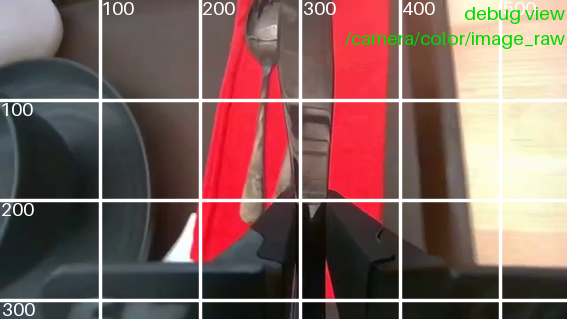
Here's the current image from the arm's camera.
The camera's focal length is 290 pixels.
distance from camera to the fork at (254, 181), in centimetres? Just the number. 20.4
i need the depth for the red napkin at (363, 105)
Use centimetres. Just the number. 20.3
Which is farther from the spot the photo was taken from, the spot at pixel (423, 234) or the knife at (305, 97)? spot at pixel (423, 234)
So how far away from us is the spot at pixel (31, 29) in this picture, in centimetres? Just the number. 24.2
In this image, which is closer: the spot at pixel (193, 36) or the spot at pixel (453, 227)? spot at pixel (453, 227)
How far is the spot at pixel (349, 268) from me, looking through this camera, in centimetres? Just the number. 7.3
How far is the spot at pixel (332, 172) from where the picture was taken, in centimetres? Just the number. 19.3
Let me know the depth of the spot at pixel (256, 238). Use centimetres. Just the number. 6.8
